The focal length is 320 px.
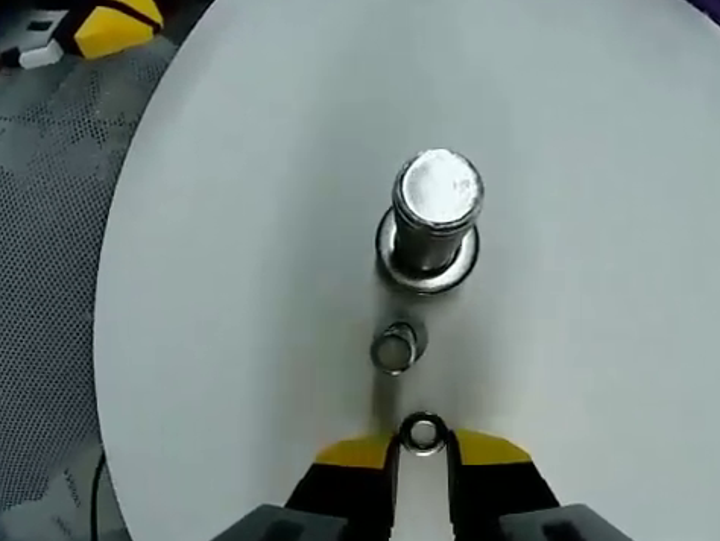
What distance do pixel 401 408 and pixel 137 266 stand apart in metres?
0.16

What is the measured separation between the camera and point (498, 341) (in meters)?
0.12

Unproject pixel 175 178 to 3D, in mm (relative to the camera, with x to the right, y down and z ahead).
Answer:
(-105, -52, 153)

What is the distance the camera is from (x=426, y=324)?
0.403 feet

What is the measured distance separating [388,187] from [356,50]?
9.0 cm

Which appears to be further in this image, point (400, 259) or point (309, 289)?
point (309, 289)

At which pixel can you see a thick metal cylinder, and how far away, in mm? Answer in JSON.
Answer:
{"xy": [436, 211], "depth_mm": 60}

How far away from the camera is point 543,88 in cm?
13.0

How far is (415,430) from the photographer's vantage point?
0.382 feet

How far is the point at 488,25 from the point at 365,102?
9.9 cm

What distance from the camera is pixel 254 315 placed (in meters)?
0.13

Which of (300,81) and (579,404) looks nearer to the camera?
(579,404)

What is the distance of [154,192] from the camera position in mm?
155

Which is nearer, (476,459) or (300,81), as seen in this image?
(476,459)

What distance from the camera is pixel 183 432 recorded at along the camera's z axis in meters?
0.13

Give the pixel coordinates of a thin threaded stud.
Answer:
(397,344)

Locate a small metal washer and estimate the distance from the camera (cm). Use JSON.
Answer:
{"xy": [424, 432], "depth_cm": 11.6}

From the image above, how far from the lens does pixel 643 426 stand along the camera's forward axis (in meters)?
0.10

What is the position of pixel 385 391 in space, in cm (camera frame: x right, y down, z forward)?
(0.9, 4.8, 12.2)

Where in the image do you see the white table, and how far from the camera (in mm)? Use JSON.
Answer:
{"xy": [632, 234], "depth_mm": 113}

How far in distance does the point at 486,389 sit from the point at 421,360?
0.03 meters
